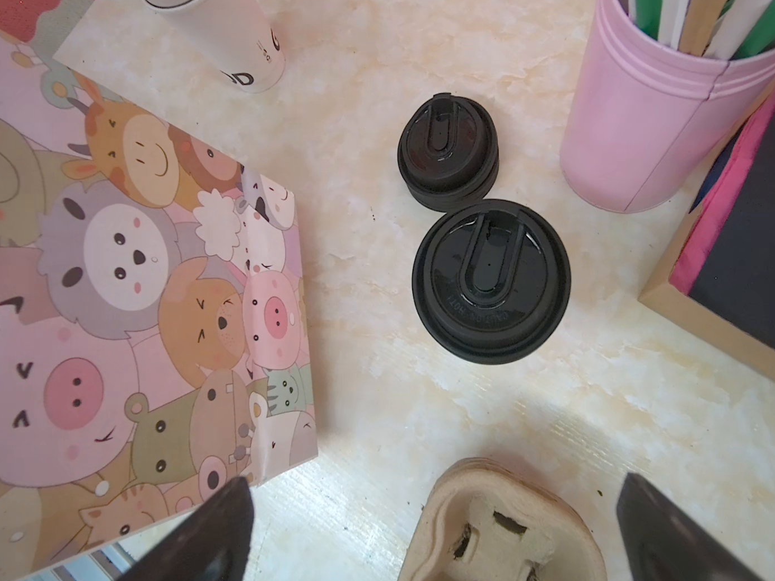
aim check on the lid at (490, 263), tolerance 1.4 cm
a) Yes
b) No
b) No

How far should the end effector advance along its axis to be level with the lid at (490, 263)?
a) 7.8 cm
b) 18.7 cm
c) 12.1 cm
c) 12.1 cm

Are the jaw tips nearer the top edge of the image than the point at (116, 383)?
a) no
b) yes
a) no

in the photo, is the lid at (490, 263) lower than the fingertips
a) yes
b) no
b) no

